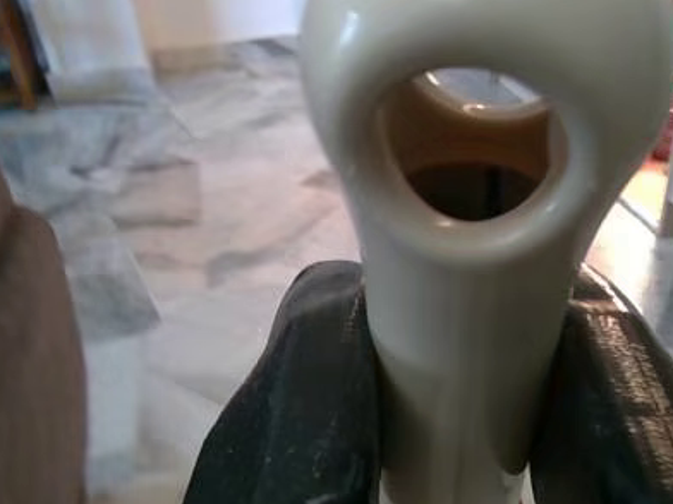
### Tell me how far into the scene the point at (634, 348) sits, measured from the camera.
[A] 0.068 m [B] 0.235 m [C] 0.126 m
A

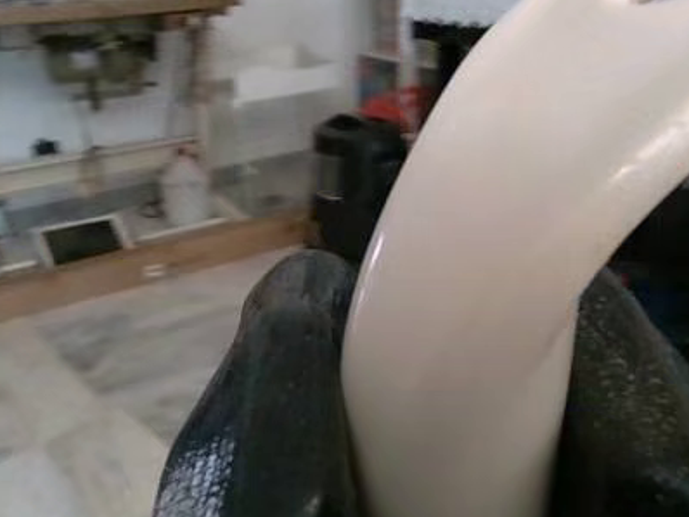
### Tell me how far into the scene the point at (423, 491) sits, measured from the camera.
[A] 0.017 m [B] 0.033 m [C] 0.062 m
C

